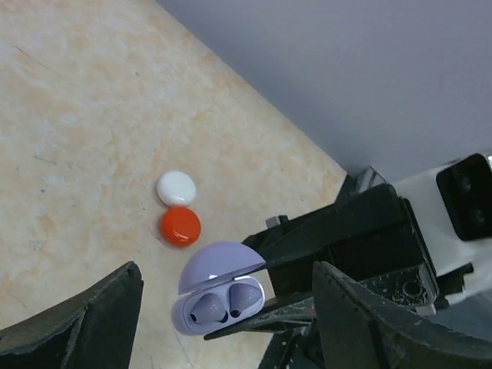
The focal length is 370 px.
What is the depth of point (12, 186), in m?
0.370
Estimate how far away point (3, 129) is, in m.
0.392
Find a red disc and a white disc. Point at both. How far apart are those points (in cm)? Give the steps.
Red disc: pixel (180, 225), depth ≈ 42.0 cm
White disc: pixel (176, 188), depth ≈ 44.2 cm
Offset in the image plane ≈ 4.6 cm
Depth offset = 44.2 − 42.0 = 2.2 cm
Total distance = √(offset in the image plane² + depth offset²) = √(4.6² + 2.2²) = 5.1 cm
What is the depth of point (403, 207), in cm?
20.0
